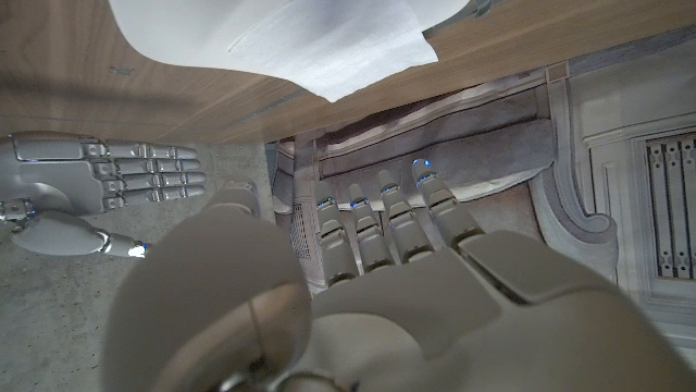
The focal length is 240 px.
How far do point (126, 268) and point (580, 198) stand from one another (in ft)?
3.261

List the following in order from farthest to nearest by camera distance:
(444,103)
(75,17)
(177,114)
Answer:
(444,103) → (177,114) → (75,17)

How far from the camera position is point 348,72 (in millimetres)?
283

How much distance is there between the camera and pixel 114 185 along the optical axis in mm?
239

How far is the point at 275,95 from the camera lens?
1.270ft

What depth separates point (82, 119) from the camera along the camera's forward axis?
410mm

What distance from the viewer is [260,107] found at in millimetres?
450

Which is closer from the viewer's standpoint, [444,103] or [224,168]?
[444,103]

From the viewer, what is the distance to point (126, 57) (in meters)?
0.238

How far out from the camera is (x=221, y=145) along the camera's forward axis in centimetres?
80.9

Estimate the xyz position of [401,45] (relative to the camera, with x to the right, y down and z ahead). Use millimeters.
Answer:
(56, -140, 233)

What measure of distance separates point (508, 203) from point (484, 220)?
0.050 m

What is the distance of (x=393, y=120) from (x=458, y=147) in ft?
0.572

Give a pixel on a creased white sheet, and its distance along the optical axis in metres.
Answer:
(272, 32), 0.197 metres

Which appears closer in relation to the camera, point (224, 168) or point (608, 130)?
point (608, 130)

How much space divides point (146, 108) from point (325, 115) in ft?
1.089

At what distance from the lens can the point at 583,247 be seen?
1.293 feet

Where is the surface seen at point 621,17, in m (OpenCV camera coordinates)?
(0.308, -0.190, 0.270)
